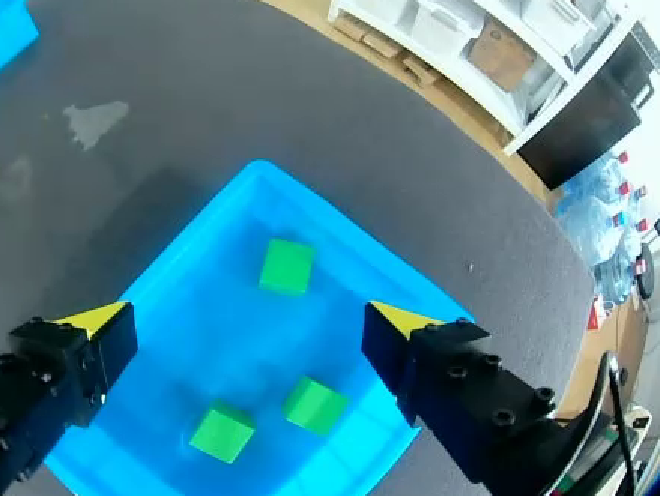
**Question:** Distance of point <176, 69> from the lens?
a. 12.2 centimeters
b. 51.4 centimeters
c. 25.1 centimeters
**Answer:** c. 25.1 centimeters

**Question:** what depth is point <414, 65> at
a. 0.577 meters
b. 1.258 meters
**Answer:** b. 1.258 meters

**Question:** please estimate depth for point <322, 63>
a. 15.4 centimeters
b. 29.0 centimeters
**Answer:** b. 29.0 centimeters

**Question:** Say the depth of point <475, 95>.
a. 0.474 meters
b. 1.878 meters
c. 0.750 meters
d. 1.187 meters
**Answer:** d. 1.187 meters

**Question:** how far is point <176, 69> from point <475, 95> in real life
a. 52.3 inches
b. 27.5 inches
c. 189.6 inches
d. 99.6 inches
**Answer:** a. 52.3 inches

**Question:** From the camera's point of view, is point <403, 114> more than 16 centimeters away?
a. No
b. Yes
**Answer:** b. Yes

